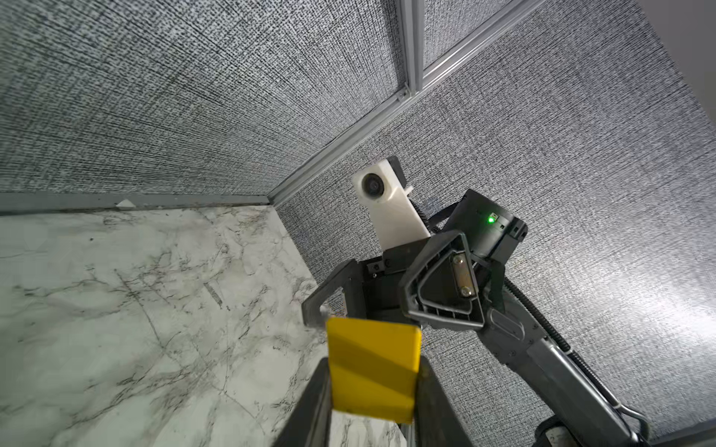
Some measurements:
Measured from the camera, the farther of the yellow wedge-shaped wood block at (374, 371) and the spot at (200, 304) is the spot at (200, 304).
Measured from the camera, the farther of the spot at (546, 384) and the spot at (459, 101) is the spot at (459, 101).
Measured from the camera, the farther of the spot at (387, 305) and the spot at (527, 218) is the spot at (527, 218).
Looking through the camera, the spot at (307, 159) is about 0.67 meters away.
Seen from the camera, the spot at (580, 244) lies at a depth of 0.59 meters.
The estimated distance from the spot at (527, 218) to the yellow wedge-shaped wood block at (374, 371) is 0.65 meters.
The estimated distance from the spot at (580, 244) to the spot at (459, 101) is 0.42 meters.
